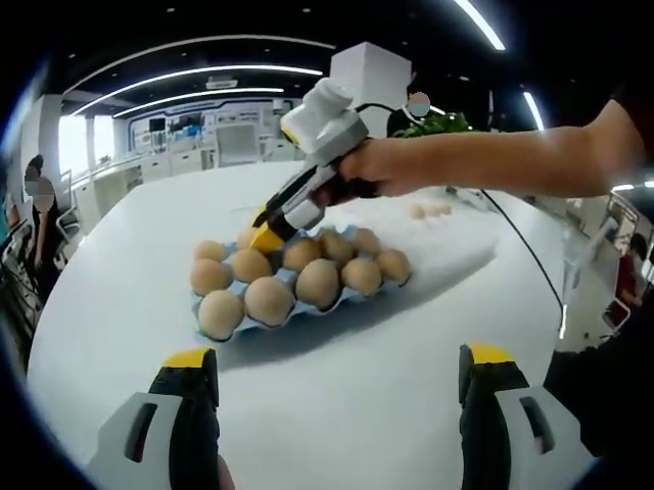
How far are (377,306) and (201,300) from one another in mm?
183

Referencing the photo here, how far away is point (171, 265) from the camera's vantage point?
0.255 m

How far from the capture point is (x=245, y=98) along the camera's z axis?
4162 millimetres

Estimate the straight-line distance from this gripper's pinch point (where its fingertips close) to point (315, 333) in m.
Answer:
0.080

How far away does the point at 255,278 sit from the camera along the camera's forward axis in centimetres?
19.7

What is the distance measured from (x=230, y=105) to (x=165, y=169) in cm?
363.3

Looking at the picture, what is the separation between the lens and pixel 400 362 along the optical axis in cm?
17.2

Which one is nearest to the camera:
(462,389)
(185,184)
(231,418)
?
(462,389)

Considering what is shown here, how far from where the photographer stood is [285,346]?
18.0 centimetres

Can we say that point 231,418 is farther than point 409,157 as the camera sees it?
No

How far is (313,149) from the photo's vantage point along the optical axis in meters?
0.187

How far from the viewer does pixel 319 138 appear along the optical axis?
0.181 metres

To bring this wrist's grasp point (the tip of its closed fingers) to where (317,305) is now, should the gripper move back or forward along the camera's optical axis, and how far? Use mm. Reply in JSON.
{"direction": "forward", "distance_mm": 64}

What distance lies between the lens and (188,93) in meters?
3.528

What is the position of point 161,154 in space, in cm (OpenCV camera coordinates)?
(-196.0, -107.9, 171.1)

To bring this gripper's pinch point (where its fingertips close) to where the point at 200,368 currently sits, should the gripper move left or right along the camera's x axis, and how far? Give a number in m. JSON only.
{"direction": "left", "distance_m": 0.057}

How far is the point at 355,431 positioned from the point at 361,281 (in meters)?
0.135

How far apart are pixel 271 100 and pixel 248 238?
5766 millimetres

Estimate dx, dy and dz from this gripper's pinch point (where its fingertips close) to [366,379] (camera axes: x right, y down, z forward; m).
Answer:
(0.030, 0.059, 0.033)

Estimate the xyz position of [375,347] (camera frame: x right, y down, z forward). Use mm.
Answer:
(39, 93, 187)

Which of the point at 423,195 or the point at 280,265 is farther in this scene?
the point at 423,195

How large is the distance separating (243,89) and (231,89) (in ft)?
1.114

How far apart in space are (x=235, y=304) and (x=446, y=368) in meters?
0.199

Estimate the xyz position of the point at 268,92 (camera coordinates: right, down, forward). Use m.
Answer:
(-1.651, -3.950, 4.227)

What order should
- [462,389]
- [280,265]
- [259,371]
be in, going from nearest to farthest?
[462,389] → [259,371] → [280,265]

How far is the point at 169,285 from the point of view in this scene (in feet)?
0.726

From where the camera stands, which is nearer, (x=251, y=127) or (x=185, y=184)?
(x=185, y=184)
